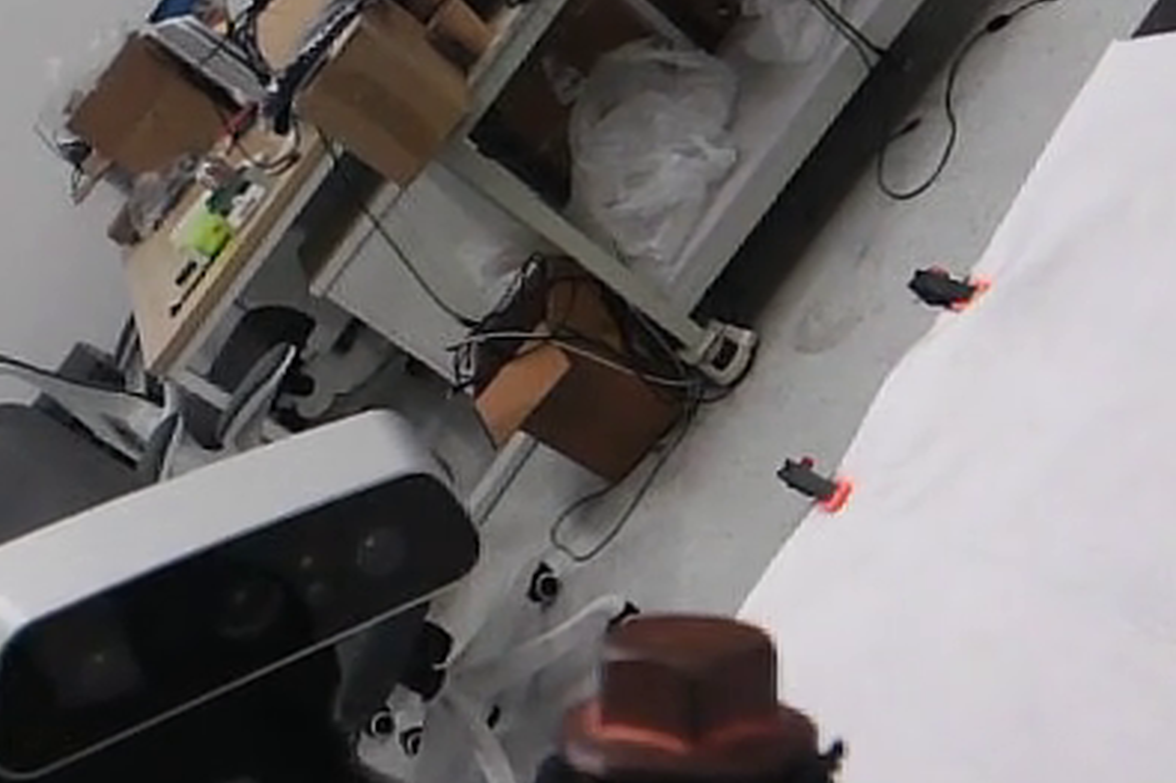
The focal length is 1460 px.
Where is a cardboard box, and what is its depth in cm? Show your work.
Location: (382, 96)
Endpoints: (334, 50), (449, 135)
Size in pixels = sqrt((449 - 334)^2 + (135 - 50)^2) = 143 px
Real size ≈ 19.0 cm
Depth = focal length * real size / size in pixels = 1460 * 19.0 / 143 = 194.0 cm
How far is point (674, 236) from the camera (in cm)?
240.8
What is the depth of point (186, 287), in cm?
273.0
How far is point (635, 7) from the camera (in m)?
2.539
